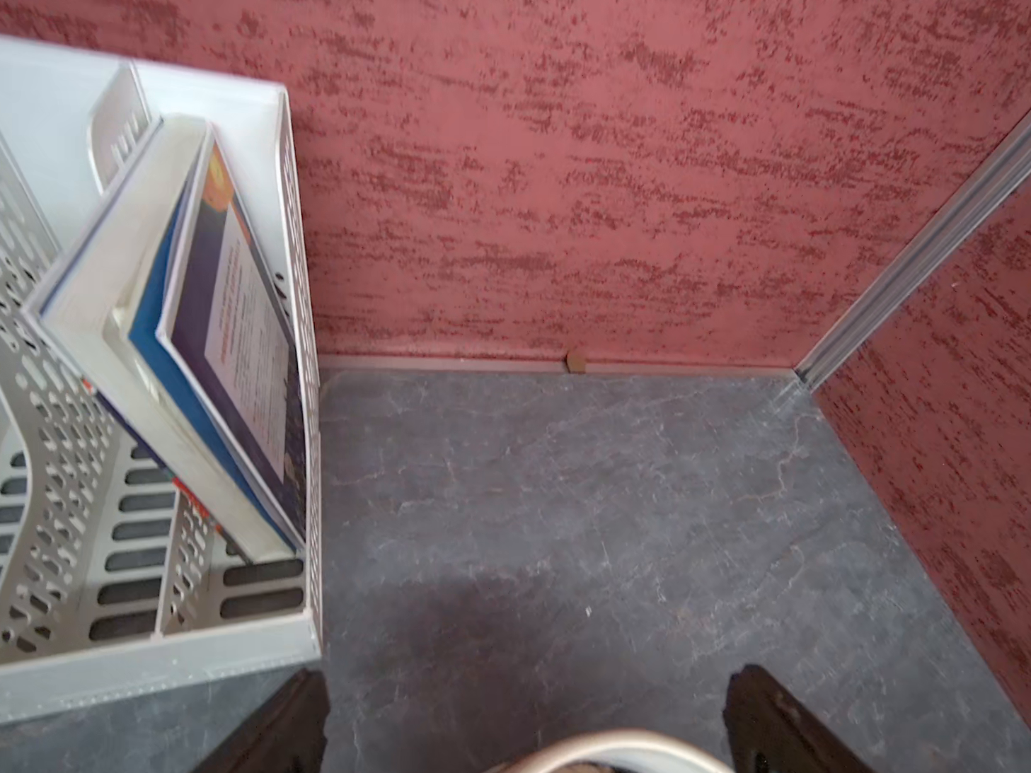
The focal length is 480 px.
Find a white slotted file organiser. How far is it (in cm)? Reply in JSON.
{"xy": [49, 585], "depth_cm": 32.0}
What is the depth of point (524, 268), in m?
0.530
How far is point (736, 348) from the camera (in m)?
0.728
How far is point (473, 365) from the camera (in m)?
0.586
